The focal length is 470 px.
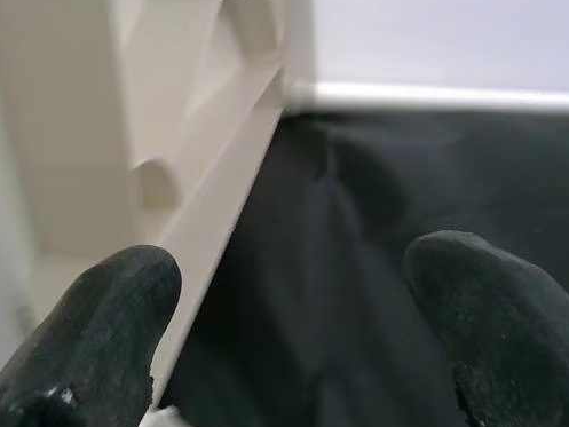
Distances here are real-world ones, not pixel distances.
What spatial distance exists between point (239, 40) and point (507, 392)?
41.0 centimetres

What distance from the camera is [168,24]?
7.96 inches

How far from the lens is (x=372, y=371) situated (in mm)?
187

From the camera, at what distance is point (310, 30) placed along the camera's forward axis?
0.55 metres

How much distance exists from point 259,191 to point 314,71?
0.28m

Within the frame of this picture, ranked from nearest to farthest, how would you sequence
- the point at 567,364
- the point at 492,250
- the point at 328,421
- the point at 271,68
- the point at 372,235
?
the point at 567,364, the point at 492,250, the point at 328,421, the point at 372,235, the point at 271,68

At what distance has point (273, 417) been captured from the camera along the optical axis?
0.17 m

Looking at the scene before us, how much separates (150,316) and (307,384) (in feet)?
0.38

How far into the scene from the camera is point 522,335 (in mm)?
68

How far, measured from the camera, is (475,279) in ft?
0.26

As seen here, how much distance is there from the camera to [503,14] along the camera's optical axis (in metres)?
0.54

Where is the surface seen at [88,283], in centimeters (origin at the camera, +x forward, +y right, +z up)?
(7.4, -3.2, -1.1)

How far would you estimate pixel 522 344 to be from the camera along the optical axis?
6.8cm

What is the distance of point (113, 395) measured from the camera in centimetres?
6.7

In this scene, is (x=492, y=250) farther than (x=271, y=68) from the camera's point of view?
No

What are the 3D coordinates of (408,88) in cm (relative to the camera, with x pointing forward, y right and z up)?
(55.9, 14.6, 14.8)

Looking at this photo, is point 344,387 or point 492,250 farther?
point 344,387

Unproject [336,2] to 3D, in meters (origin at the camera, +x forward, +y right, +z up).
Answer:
(0.541, 0.060, 0.246)

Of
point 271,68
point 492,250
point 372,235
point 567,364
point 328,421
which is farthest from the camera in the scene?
point 271,68

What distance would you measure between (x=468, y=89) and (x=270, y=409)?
0.51 metres

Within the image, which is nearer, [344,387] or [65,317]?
[65,317]

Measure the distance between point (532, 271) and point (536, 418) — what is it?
2.2cm

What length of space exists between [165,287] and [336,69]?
1.698ft
